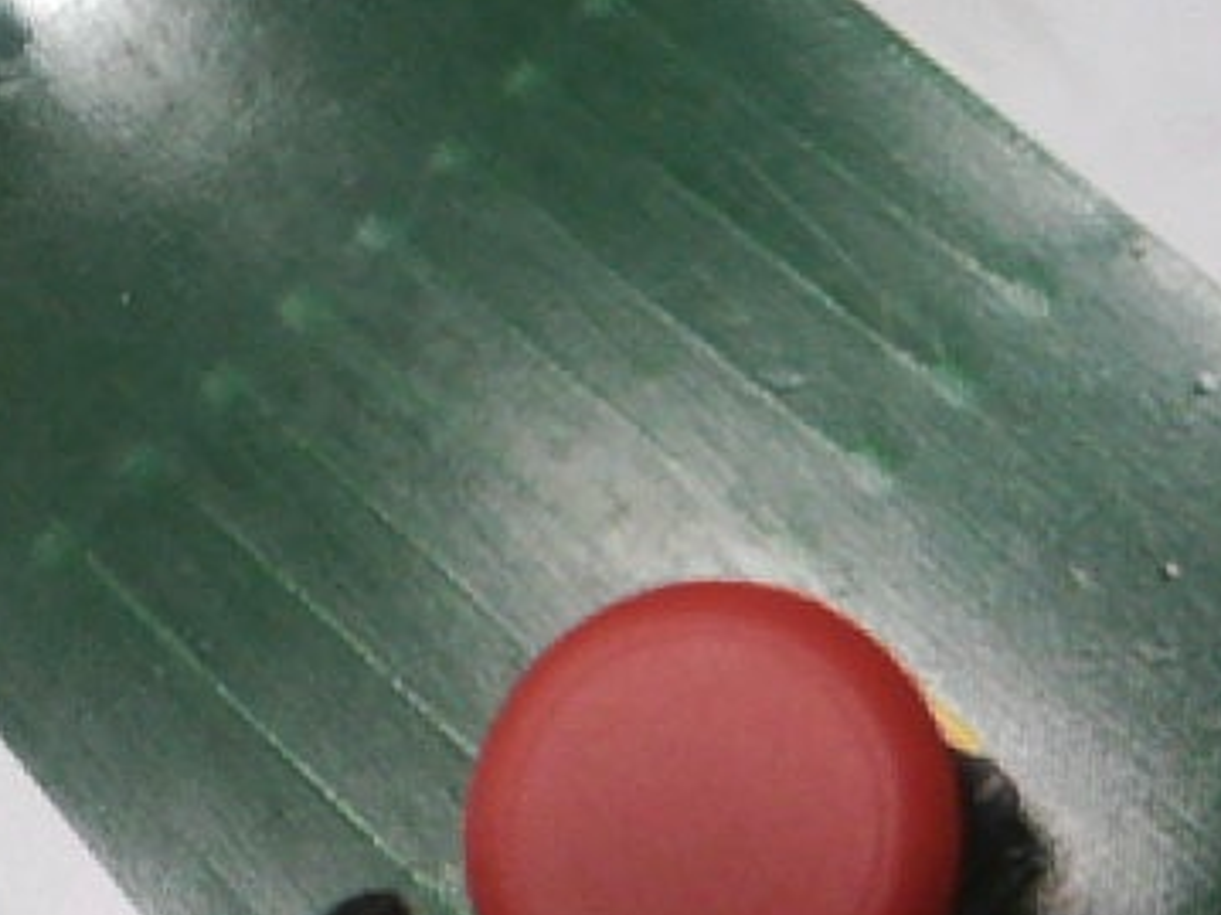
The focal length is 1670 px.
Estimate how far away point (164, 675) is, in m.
0.215
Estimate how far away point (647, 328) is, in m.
0.217
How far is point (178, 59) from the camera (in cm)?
24.0
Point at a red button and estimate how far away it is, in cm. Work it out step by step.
Location: (715, 807)
Endpoints: (467, 836), (960, 836)
Apparent size = 960 − 467 = 493 px
Actual size ≈ 4.0 cm
Distance from the camera = focal length × actual size ÷ apparent size = 1670 × 4.0 ÷ 493 = 13.5 cm
